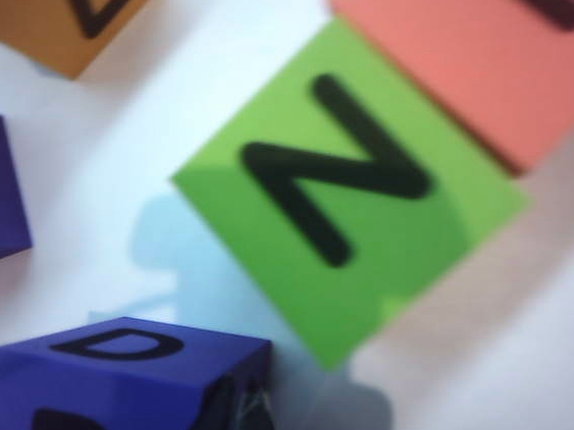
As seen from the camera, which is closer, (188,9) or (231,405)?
(231,405)

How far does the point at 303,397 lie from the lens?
0.449 feet

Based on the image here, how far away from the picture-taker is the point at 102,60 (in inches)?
6.33

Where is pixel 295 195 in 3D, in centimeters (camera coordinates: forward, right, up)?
(8.9, 0.2, 0.4)

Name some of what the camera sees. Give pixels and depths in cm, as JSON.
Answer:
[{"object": "red block", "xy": [479, 47], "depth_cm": 8.3}]

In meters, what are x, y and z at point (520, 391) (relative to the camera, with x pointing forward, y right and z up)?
(0.123, 0.061, -0.046)

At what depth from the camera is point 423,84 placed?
0.09m

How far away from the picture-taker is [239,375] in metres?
0.11

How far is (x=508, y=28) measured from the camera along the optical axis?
0.08 m

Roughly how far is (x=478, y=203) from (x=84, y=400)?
83mm

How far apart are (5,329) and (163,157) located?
0.08 m

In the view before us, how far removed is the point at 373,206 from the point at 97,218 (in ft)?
0.35

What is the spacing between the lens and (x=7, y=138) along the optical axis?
167mm

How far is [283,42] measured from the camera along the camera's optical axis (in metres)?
0.14

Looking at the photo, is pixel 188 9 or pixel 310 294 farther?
pixel 188 9

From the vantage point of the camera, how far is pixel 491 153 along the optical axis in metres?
0.09

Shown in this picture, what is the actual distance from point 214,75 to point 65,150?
6.0 centimetres

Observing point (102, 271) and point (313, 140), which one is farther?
point (102, 271)
